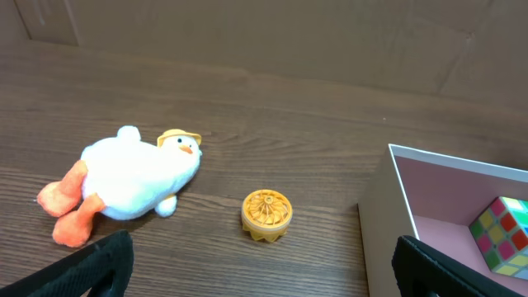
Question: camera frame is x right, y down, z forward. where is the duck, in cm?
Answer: (-12.0, 2.2, 23.6)

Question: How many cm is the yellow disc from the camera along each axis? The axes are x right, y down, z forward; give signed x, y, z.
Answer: (0.2, 5.9, 27.5)

